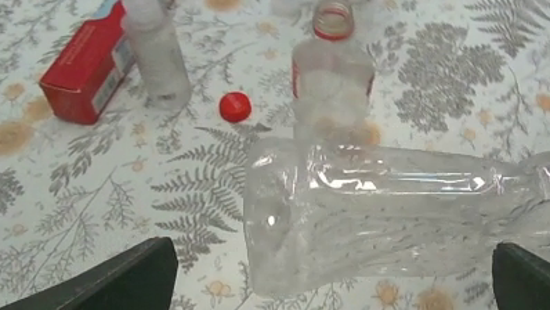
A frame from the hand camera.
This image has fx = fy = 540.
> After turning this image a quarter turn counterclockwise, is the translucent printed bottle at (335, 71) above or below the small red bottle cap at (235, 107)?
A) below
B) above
B
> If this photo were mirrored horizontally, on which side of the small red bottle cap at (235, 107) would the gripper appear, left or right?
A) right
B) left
B
